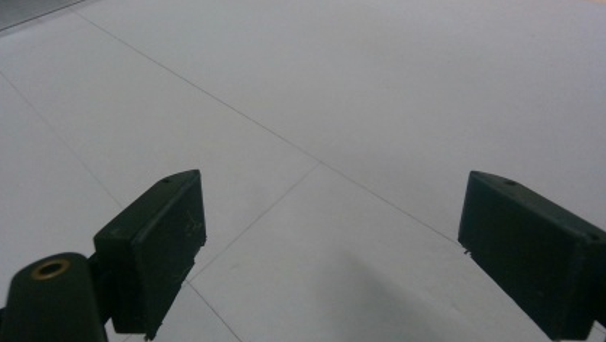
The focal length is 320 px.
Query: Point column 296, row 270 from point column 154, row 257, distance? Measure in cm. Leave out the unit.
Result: 8.5
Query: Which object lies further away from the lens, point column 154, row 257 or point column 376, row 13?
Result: point column 376, row 13
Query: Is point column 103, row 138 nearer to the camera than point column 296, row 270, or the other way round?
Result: point column 296, row 270
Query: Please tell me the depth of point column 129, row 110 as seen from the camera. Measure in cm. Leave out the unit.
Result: 22.4
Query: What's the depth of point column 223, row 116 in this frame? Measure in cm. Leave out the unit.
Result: 21.3
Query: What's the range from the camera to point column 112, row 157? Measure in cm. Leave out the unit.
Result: 19.5
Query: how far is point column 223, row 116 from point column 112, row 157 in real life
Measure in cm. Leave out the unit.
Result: 7.4
